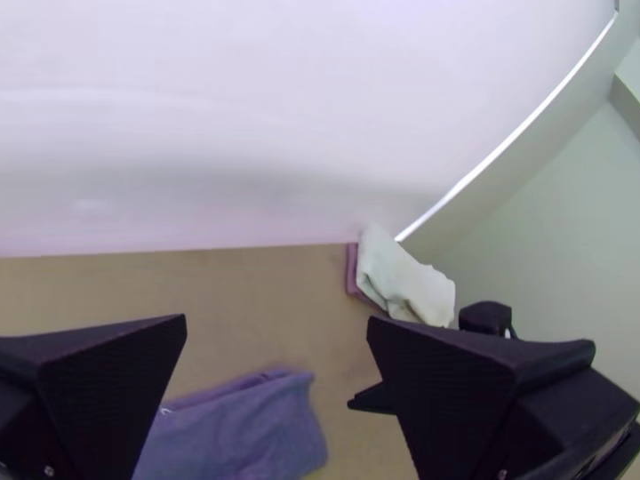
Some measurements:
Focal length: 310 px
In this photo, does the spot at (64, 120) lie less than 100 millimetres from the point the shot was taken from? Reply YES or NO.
NO
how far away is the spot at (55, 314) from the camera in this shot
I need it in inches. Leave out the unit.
11
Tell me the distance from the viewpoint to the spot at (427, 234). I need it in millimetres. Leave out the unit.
1313
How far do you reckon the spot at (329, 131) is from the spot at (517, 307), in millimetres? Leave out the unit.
1709
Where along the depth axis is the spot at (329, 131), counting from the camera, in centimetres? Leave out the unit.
52
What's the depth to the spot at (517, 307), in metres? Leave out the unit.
1.57
